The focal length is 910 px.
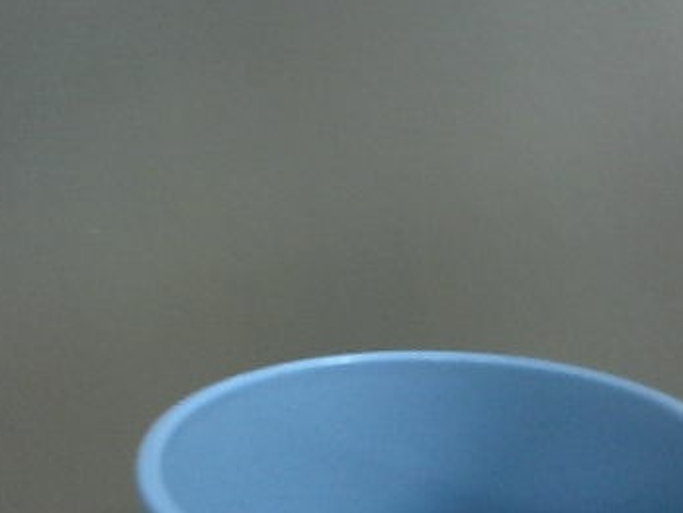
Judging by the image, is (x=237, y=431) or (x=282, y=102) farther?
(x=282, y=102)

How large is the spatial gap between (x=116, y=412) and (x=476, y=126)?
11.3 cm

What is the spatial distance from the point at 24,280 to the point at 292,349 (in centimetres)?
6.5

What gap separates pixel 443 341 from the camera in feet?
0.75

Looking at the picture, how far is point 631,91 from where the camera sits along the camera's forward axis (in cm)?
24.0

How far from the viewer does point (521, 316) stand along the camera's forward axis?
0.762 feet

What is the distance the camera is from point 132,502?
21.4 cm

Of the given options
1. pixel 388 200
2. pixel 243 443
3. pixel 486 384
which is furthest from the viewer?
pixel 388 200

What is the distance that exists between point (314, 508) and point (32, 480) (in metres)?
0.08

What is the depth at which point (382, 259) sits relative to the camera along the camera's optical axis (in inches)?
8.92

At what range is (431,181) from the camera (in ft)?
0.75

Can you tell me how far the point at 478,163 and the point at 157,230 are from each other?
82mm

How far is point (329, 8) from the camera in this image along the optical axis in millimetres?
226

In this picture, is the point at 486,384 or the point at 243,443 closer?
the point at 243,443

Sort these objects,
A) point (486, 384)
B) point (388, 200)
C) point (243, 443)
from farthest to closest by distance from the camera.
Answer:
1. point (388, 200)
2. point (486, 384)
3. point (243, 443)

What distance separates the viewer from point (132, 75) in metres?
0.22

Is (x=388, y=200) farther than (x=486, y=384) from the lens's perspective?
Yes

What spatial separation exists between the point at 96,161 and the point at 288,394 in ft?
0.24

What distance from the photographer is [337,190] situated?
225 millimetres

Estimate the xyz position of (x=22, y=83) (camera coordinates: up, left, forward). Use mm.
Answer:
(41, 75, 213)

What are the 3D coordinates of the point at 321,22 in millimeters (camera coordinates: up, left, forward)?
(58, 5, 226)

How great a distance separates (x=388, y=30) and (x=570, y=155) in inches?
2.26

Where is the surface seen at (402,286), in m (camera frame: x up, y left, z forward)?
(-0.008, -0.015, 0.227)
